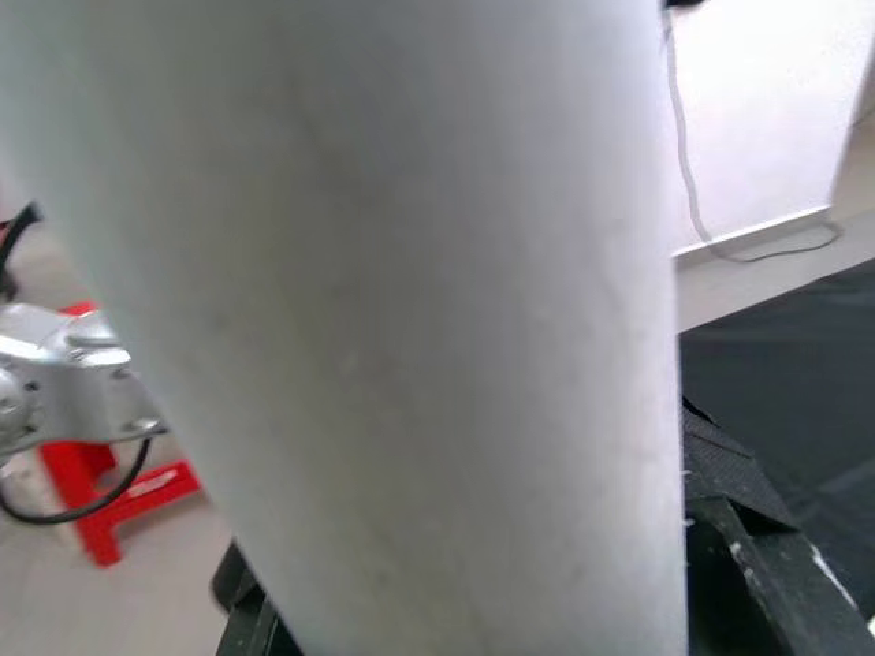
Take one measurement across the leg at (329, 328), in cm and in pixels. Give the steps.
Real size ≈ 5.6 cm
Endpoints: (115, 328), (676, 328)
Apparent size = 676 - 115 = 561 px
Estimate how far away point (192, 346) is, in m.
0.051
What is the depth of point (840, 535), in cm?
26.3
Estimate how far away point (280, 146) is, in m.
0.042
